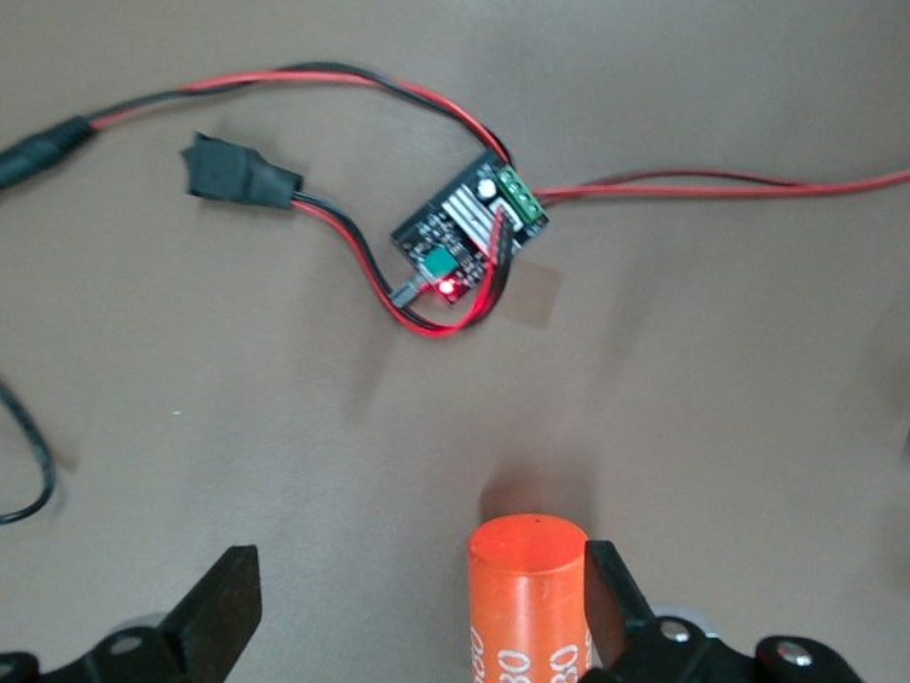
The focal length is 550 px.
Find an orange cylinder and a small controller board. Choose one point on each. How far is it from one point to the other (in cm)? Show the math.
Orange cylinder: at (526, 558), depth ≈ 19.6 cm
Small controller board: at (447, 235), depth ≈ 20.1 cm
Gap across the image ≈ 11.9 cm
Depth gap = 20.1 - 19.6 = 0.5 cm
Total distance = √(gap across the image² + depth gap²) = √(11.9² + 0.5²) = 11.9 cm
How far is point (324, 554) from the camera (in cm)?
22.3
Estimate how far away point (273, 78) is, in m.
0.195
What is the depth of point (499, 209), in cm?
19.8
